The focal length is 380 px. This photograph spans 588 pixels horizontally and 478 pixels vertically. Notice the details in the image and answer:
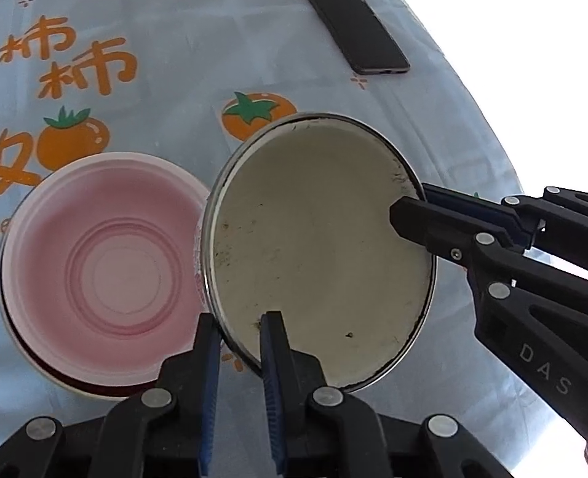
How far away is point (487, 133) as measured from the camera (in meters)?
0.377

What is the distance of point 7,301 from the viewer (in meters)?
0.139

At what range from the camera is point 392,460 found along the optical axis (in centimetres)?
7.1

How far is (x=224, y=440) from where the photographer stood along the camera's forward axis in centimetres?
20.9

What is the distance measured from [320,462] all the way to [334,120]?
12.5 cm

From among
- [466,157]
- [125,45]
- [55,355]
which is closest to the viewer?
[55,355]

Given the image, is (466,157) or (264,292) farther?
(466,157)

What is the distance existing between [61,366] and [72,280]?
0.218ft

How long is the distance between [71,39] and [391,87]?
31.0 centimetres

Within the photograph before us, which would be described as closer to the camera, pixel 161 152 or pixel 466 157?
pixel 161 152

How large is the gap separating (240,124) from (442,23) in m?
1.769

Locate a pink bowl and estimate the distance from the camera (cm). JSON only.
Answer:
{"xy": [108, 269], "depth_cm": 20.7}

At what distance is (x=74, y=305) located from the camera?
188mm

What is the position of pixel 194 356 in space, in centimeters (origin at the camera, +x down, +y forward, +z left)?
(3.2, 9.6, 2.6)

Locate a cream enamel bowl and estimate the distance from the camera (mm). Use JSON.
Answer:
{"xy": [318, 251], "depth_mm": 168}

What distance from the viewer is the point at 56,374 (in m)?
0.142

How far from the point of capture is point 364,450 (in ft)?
0.213

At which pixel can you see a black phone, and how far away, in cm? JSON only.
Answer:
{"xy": [351, 24], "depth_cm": 35.6}

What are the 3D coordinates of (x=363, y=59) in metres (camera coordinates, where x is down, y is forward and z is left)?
(-0.175, 0.341, -0.074)

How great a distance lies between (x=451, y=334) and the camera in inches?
11.16
